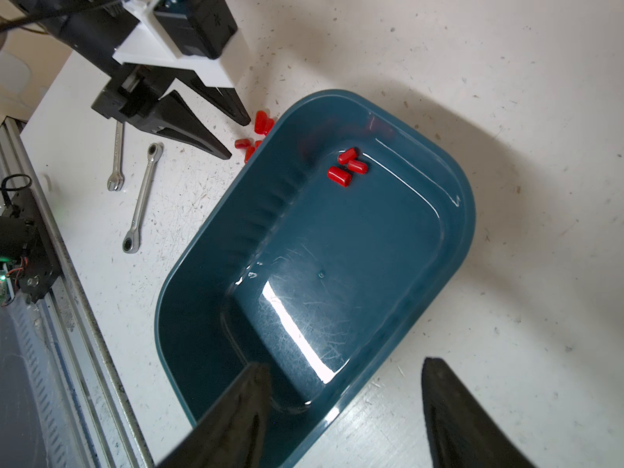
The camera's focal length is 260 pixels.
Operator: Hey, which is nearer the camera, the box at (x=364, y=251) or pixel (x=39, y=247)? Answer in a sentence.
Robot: Of the box at (x=364, y=251) and pixel (x=39, y=247), the camera is closer to the box at (x=364, y=251).
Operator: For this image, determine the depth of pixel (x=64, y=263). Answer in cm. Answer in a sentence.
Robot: Pixel (x=64, y=263) is at a depth of 41.6 centimeters.
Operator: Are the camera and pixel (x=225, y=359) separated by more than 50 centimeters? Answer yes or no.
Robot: no
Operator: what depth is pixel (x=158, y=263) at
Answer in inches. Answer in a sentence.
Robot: The depth of pixel (x=158, y=263) is 13.0 inches.
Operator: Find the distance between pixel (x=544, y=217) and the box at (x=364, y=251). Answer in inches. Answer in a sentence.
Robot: The direct distance between pixel (x=544, y=217) and the box at (x=364, y=251) works out to 5.3 inches.
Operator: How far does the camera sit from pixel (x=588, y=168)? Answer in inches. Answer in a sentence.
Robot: Looking through the camera, pixel (x=588, y=168) is about 6.5 inches away.
